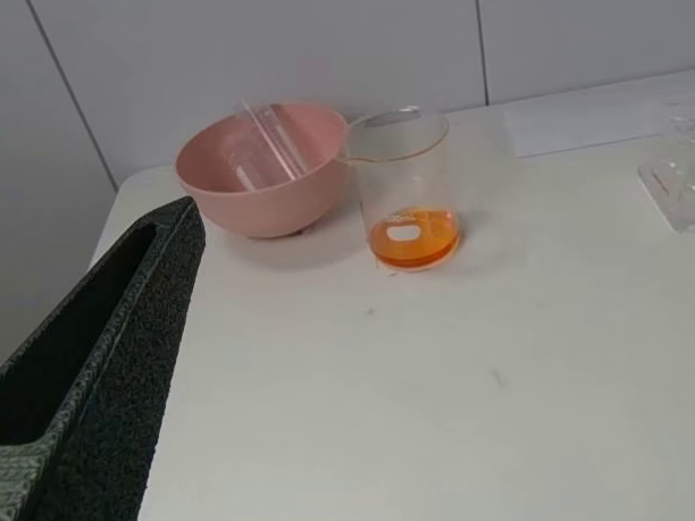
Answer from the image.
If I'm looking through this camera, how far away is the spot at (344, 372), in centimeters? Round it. 50 cm
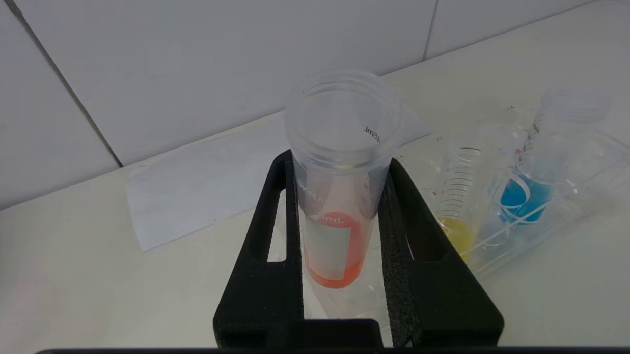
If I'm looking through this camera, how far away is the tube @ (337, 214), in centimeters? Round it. 11 cm
